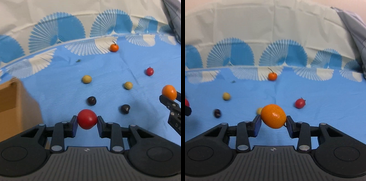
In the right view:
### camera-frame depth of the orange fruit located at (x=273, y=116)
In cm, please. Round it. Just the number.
13

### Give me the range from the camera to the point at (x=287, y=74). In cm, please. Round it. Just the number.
48

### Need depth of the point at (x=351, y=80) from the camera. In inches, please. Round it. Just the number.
20

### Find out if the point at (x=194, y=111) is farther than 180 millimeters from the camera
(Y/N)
Y

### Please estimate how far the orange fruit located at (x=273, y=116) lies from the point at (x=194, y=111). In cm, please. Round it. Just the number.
30

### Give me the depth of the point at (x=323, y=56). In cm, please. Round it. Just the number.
56

